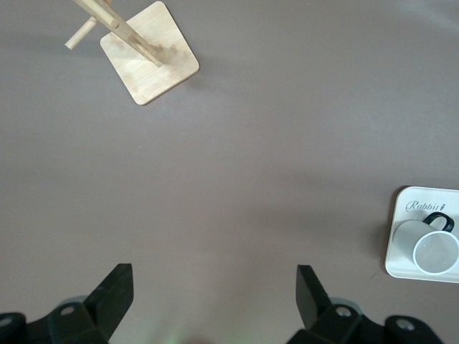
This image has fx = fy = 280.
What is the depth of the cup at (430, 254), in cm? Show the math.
Physical span: about 11.1 cm
Edge pixels: (420, 221), (437, 274)
Apparent span = sqrt((437 - 420)^2 + (274 - 221)^2) = 56 px
Depth = focal length * physical span / apparent span = 280 * 11.1 / 56 = 55.5 cm
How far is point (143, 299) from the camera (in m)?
0.689
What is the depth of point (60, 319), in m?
0.102
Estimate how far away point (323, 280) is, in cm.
66.8
